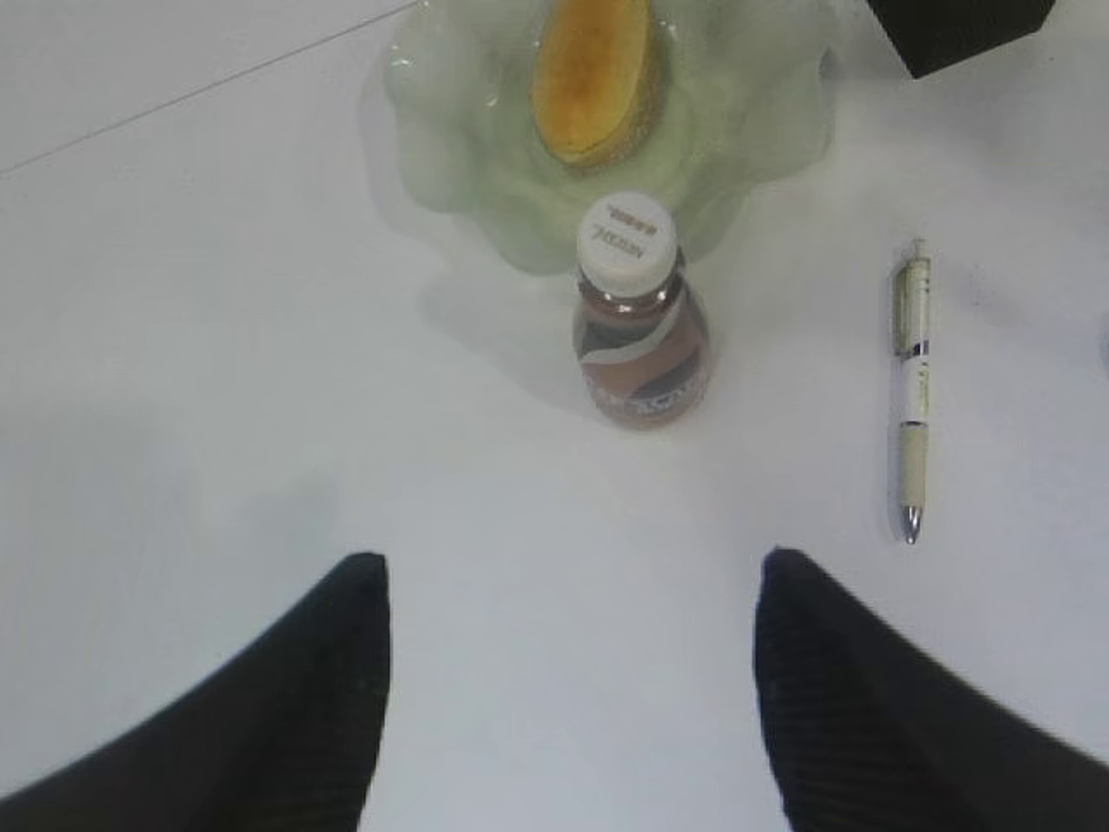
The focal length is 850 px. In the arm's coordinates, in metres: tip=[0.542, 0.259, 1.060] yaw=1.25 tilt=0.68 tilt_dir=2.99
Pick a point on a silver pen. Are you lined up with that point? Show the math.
Silver pen: at (914, 281)
Going straight down, the gripper lands at: (645, 644)
Offset right in the image ≈ 0.132 m
Offset up in the image ≈ 0.168 m
Image right, in the arm's axes = (cos(yaw), sin(yaw)) = (cos(1.25), sin(1.25)) = (0.315, 0.949)
Image up, in the arm's axes = (-sin(yaw), cos(yaw)) = (-0.949, 0.315)
Move = offset right × image right + offset up × image up = 0.132 × (0.315, 0.949) + 0.168 × (-0.949, 0.315) = (-0.118, 0.178) m
New position = tip + move = (0.542, 0.259) + (-0.118, 0.178) = (0.424, 0.437) m
Distance to move = √((-0.118)² + 0.178²) = 0.214 m
Lined up (within 0.02 m)? 0.214 ≥ 0.02, so no
